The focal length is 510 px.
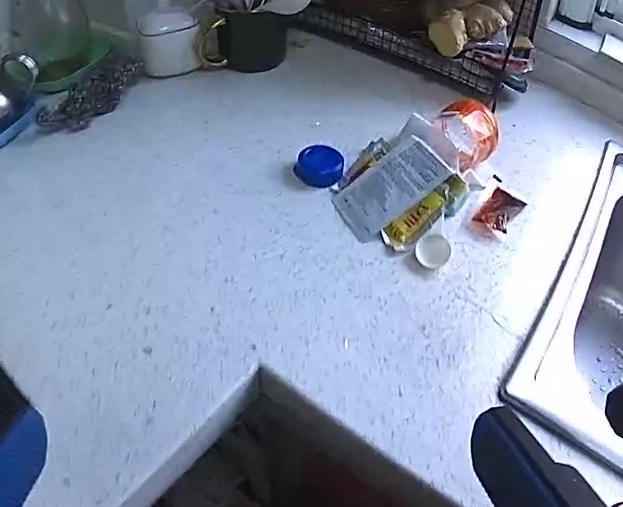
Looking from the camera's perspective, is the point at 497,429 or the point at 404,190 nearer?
the point at 497,429

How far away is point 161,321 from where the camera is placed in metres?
0.368

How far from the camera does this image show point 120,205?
44.3 centimetres

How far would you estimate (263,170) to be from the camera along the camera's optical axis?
481 mm

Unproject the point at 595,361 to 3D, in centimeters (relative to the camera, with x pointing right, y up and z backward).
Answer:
(38.2, -14.1, -58.3)

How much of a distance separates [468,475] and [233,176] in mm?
335

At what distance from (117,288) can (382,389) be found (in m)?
0.222

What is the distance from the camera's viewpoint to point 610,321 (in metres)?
0.619

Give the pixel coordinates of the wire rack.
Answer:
[418, 45]

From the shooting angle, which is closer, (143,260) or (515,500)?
(515,500)

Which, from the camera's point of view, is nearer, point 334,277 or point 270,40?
point 334,277

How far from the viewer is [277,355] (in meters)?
0.356

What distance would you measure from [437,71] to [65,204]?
477 mm

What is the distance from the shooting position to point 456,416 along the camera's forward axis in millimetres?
331

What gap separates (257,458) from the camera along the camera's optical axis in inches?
26.16

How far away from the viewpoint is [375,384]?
34.5cm

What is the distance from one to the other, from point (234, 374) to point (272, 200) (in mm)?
175

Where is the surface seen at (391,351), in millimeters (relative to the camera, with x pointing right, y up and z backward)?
(59, -71, -363)
